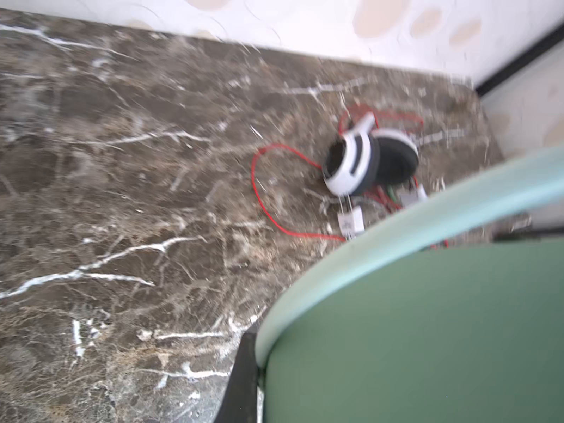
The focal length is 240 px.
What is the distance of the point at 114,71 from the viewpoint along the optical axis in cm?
36.3

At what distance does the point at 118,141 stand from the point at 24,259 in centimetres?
18.2

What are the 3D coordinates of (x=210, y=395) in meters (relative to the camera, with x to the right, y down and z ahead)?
(-0.089, 0.212, 0.286)

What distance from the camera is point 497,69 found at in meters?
0.676

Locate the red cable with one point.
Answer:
(257,190)

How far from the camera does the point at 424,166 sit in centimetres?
52.9

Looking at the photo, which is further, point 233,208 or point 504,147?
point 504,147

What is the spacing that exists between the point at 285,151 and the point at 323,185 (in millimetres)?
89

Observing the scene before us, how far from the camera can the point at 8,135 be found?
0.948ft

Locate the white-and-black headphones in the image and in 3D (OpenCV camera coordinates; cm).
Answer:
[356,161], at (10.6, -6.8, 35.4)

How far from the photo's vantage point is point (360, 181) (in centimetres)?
35.9

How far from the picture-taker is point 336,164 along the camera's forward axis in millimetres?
373

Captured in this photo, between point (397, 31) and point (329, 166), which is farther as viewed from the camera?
point (397, 31)

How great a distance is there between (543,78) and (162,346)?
3.147 ft

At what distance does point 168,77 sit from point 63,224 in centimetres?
26.9

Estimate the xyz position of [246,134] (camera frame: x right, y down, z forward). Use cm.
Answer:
(-6.4, -12.6, 41.0)

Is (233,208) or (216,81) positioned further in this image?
(216,81)

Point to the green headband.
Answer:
(441, 330)

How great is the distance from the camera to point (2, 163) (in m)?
0.278

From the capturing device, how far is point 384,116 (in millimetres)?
537
